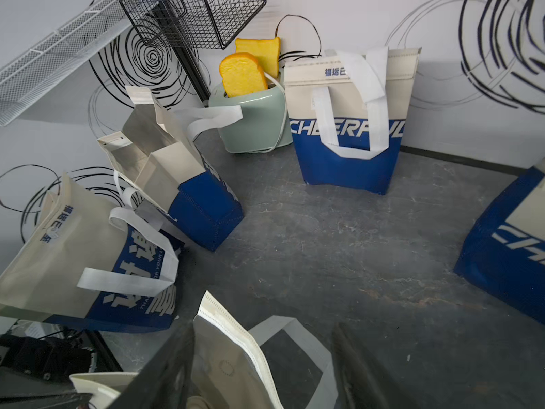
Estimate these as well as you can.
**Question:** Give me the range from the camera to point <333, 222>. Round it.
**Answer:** 51 cm

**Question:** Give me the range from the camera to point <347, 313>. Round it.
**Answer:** 42 cm

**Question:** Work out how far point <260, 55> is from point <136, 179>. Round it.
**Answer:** 42 cm

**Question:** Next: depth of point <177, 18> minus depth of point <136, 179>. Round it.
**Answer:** 25 cm

